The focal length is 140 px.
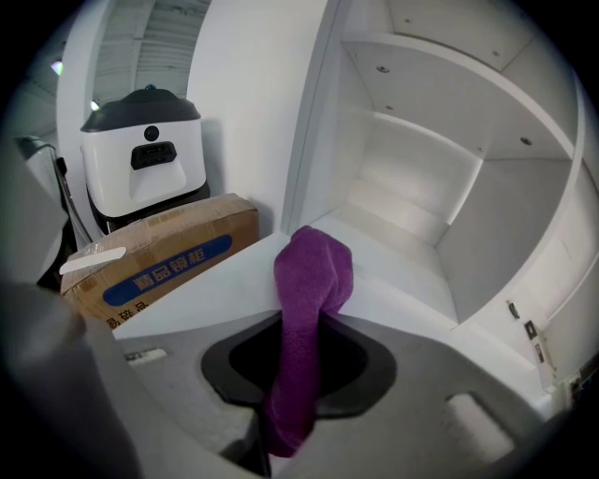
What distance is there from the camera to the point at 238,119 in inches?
18.17

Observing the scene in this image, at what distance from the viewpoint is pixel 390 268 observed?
0.172m

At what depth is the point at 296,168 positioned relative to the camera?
0.490 ft

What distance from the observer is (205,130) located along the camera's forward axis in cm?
60.9

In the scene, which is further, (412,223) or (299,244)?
(412,223)

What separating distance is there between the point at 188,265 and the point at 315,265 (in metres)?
0.390

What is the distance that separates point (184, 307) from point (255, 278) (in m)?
0.069

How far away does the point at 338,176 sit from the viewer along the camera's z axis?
22.2cm

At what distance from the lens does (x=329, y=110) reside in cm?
11.6

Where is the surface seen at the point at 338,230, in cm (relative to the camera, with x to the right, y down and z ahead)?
(5.8, -1.5, 22.0)

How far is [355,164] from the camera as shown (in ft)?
0.874

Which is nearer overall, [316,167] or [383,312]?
[383,312]

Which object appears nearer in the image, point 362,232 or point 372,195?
point 362,232

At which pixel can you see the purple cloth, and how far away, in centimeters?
(314,272), 10.5 centimeters

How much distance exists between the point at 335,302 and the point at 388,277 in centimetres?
9.3

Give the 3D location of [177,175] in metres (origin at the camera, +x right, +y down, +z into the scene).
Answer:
(-0.475, -0.247, 0.412)

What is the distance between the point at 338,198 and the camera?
0.279 meters

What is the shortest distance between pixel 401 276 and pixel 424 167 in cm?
24.6
